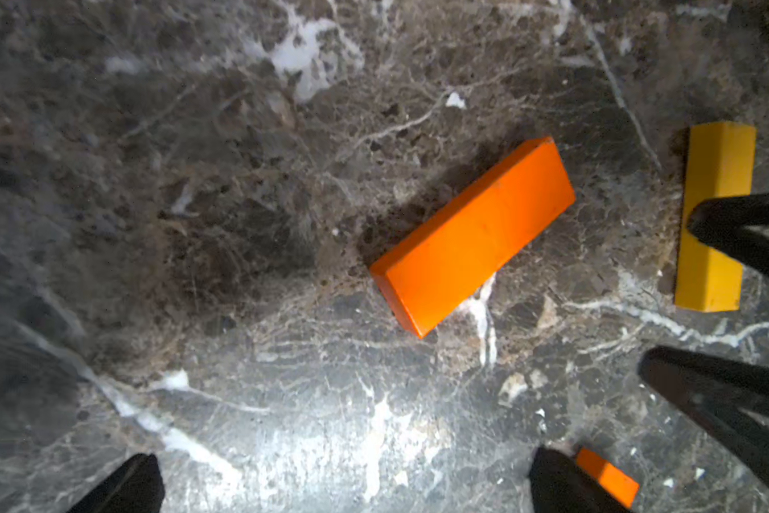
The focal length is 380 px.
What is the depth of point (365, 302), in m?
0.148
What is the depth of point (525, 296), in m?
0.174
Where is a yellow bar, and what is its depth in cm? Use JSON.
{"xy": [723, 143], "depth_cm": 19.0}
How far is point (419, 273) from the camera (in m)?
0.138
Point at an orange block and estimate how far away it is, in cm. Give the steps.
Pixel: (435, 269)
Endpoints: (390, 306), (563, 166)
Span in pixels = sqrt((563 - 390)^2 + (306 - 166)^2) = 223 px
True span: about 9.0 cm
Depth = focal length * true span / span in pixels = 380 * 9.0 / 223 = 15.3 cm
